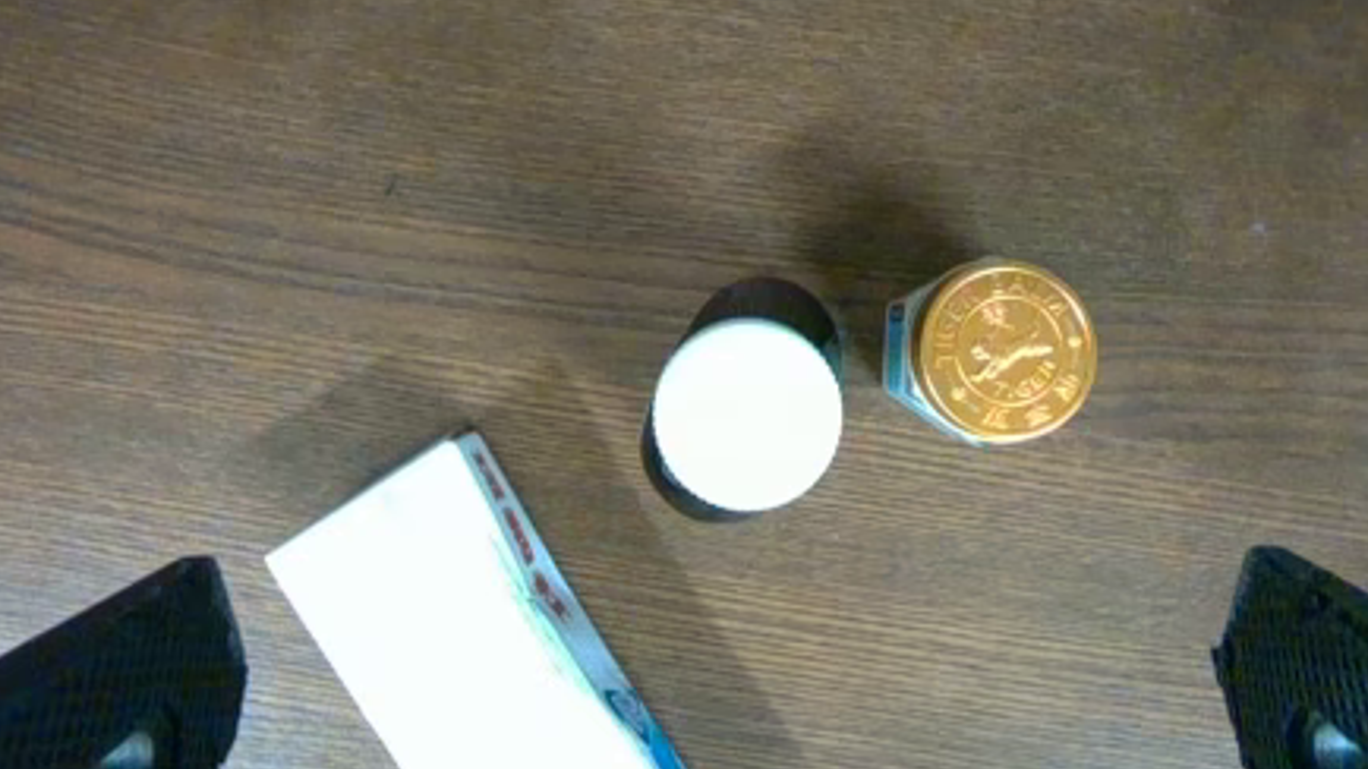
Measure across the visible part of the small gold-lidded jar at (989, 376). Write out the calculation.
Actual size ~ 3.9 cm
Edge pixels: (989, 260), (989, 442)
Size in the image = 442 - 260 = 182 px
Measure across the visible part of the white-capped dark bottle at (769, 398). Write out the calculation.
Actual size ~ 3.0 cm
Edge pixels: (650, 398), (843, 398)
Size in the image = 843 - 650 = 193 px
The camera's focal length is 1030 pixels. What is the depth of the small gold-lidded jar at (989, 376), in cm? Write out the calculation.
Distance from the camera = focal length * actual size / size in the image = 1030 * 3.9 / 182 = 22.1 cm
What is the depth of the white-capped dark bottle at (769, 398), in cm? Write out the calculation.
Distance from the camera = focal length * actual size / size in the image = 1030 * 3.0 / 193 = 16.0 cm
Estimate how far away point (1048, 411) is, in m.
0.218
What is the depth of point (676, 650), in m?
0.262
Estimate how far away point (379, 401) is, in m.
0.268
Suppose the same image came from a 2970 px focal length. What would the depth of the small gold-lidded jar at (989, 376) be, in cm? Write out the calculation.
Distance from the camera = focal length * actual size / size in the image = 2970 * 3.9 / 182 = 63.6 cm
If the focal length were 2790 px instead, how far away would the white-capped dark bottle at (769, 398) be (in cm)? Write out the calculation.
Distance from the camera = focal length * actual size / size in the image = 2790 * 3.0 / 193 = 43.4 cm
